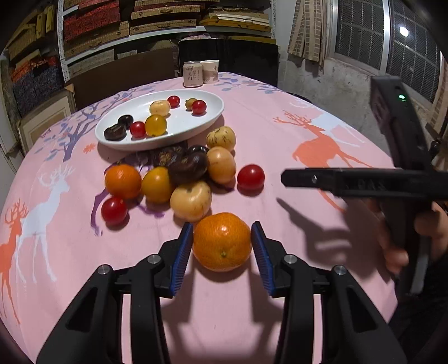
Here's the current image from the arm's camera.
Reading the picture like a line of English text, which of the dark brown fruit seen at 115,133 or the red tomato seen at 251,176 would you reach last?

the red tomato

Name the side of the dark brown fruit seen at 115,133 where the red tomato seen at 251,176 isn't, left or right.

left

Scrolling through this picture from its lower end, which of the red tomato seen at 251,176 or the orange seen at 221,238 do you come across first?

the orange

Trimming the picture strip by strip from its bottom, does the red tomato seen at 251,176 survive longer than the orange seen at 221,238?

yes

